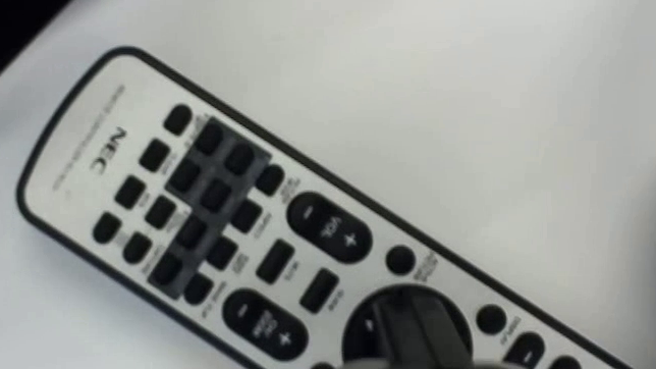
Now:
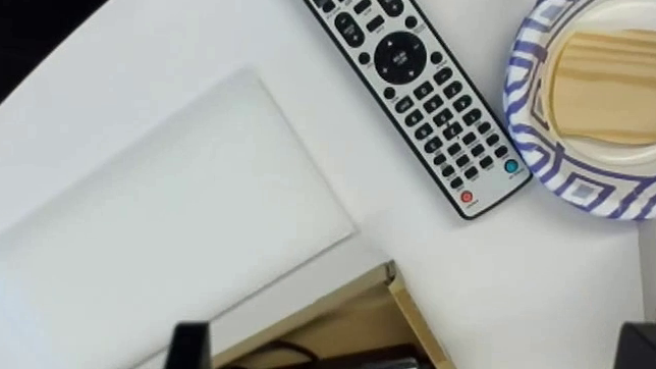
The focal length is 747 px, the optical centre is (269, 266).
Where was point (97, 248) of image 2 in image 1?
out of view
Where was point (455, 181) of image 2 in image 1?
out of view
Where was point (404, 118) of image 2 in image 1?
out of view
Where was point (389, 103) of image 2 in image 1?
out of view
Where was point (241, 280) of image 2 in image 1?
out of view
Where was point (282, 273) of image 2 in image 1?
out of view
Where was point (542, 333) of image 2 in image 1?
out of view
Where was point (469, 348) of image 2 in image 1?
out of view
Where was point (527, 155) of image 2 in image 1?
out of view
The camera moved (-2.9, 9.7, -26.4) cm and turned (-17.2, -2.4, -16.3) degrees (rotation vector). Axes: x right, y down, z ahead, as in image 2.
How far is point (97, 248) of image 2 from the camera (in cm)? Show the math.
Match in image 1: out of view, so can't triangulate
Estimated depth ≈ 50.4 cm
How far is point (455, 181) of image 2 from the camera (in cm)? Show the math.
Match in image 1: out of view, so can't triangulate
Estimated depth ≈ 45.2 cm
